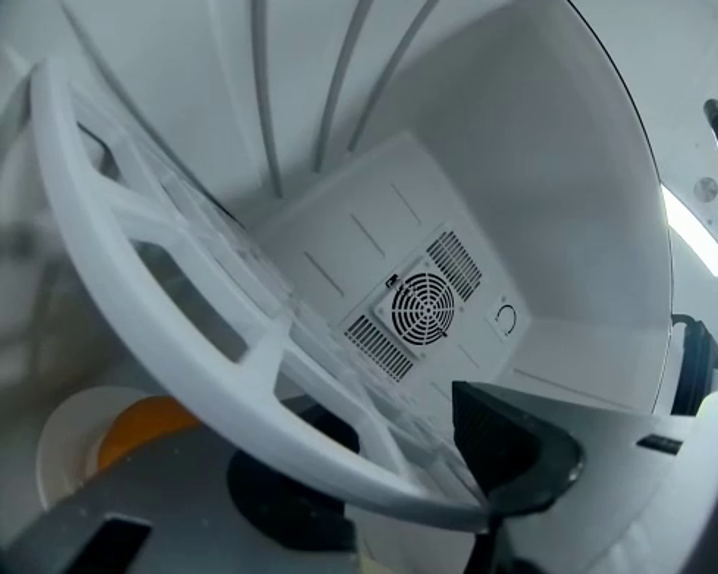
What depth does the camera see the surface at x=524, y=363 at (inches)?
10
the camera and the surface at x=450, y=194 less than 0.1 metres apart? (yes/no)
no
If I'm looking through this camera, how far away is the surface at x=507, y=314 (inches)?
11
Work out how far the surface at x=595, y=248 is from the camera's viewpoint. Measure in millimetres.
143
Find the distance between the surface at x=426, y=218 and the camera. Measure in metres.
0.24
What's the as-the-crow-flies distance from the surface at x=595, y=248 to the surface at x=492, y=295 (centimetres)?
14
